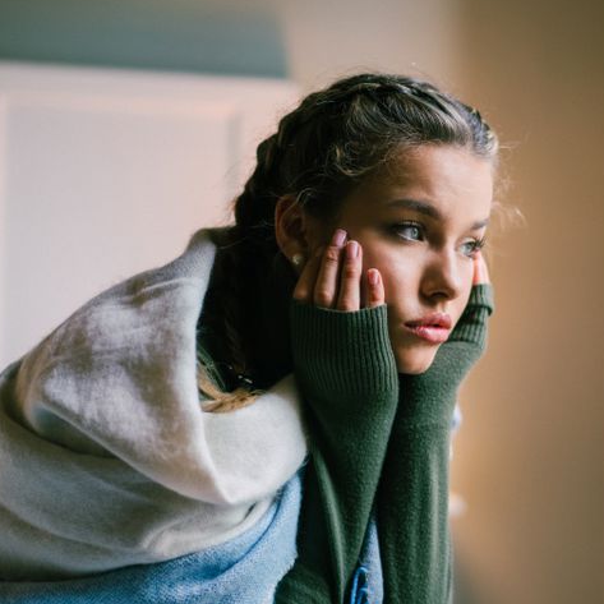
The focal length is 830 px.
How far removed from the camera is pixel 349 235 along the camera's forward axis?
818 mm

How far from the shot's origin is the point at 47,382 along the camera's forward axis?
657 mm

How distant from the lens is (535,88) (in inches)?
76.2

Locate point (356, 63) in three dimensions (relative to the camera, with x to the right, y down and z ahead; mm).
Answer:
(127, -554, 1946)

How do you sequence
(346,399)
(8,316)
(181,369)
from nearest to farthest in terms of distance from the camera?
(181,369), (346,399), (8,316)

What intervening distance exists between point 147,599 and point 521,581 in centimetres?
140

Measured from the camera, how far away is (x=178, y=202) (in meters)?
1.80

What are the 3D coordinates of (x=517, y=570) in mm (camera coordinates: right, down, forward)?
(495, 615, 1881)

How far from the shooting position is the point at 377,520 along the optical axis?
0.84 meters

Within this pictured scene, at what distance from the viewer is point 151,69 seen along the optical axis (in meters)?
1.92

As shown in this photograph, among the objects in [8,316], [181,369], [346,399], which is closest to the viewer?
[181,369]

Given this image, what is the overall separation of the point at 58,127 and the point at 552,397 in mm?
1251

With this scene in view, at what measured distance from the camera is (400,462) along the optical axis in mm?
841

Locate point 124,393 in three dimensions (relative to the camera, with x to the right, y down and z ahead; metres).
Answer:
(-0.14, 0.07, 0.65)

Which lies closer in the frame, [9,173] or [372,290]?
[372,290]

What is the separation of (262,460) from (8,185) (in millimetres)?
1309

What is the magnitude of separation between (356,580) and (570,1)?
1.62 meters

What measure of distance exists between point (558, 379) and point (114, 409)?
145cm

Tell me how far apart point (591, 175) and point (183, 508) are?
1.51 metres

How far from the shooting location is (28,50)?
1892 millimetres

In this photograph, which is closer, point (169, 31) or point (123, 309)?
point (123, 309)

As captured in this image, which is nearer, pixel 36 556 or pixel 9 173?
pixel 36 556

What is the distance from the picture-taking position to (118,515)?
680 mm
